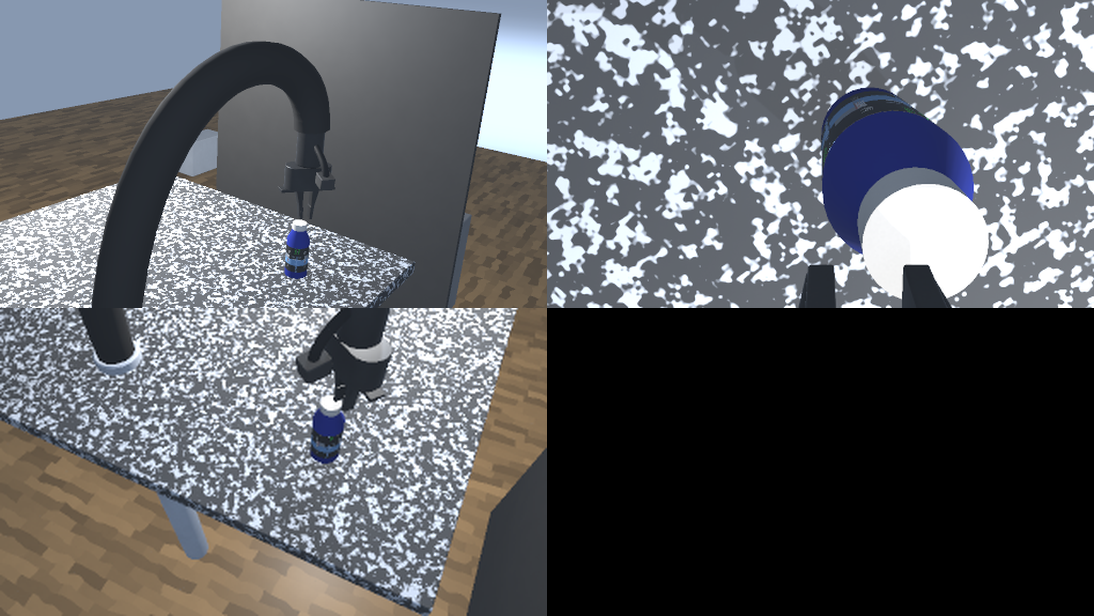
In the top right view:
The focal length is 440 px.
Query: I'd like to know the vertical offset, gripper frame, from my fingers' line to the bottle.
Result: 24 millimetres up.
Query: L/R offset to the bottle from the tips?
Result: 8 millimetres to the right.
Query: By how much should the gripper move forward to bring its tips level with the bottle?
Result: 6 millimetres.
